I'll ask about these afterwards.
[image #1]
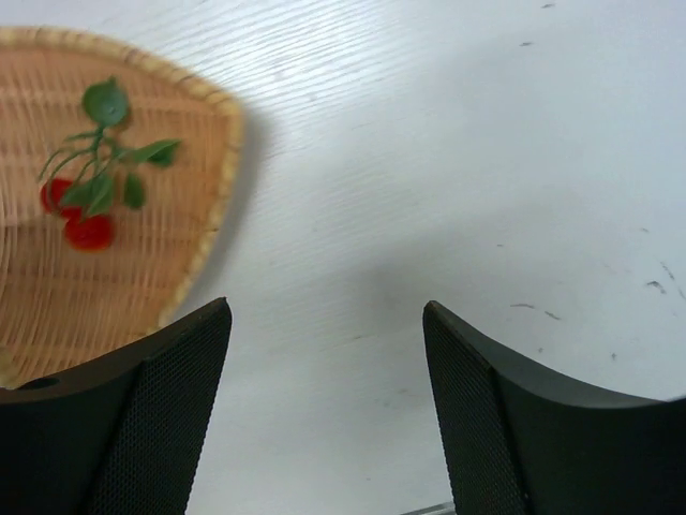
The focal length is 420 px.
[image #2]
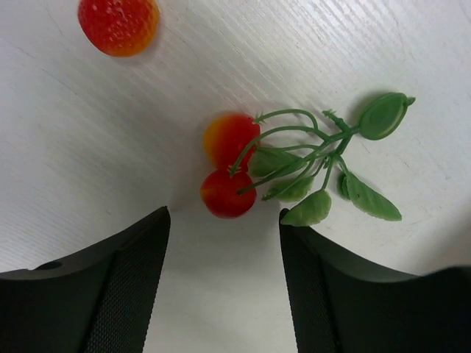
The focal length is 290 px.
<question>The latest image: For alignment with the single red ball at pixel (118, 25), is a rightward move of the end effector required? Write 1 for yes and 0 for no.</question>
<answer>0</answer>
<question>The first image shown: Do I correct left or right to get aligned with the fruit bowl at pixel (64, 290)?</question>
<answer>left</answer>
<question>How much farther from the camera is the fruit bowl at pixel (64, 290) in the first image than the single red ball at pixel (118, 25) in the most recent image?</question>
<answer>0.177 metres</answer>
